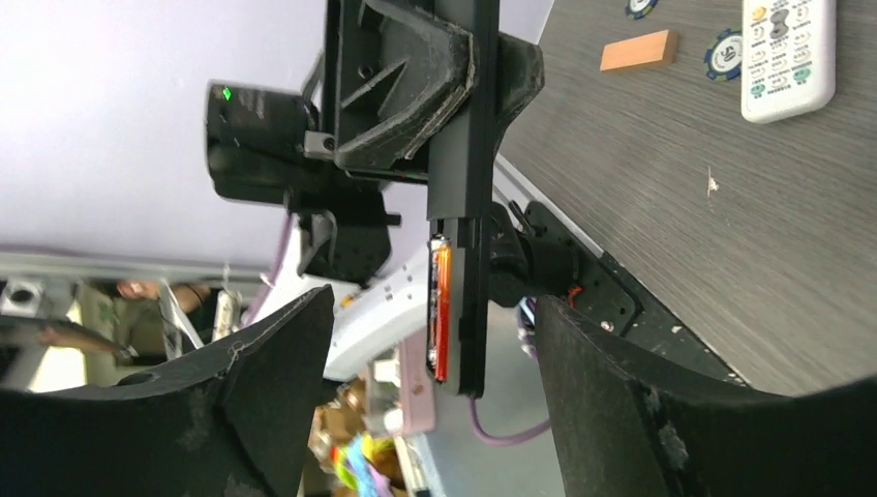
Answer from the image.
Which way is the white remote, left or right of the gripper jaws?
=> right
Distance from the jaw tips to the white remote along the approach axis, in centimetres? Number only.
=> 20.6
